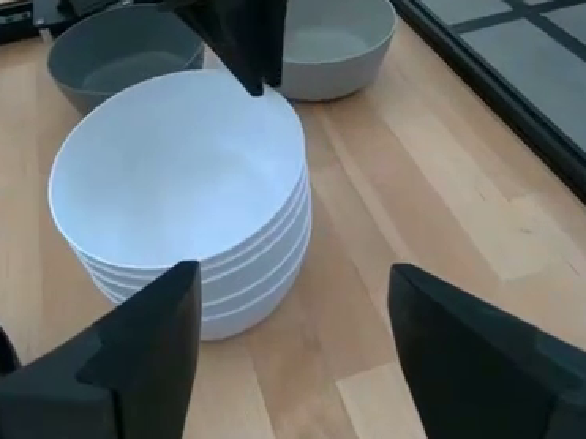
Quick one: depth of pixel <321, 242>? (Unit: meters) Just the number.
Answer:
0.417
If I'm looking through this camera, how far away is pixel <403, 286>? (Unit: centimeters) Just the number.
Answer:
10.1
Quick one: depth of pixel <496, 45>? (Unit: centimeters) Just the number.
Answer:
201.3
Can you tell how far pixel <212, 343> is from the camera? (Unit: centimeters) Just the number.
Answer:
35.9
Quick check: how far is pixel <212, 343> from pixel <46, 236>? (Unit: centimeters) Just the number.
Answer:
18.6
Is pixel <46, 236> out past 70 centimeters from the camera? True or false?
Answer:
false
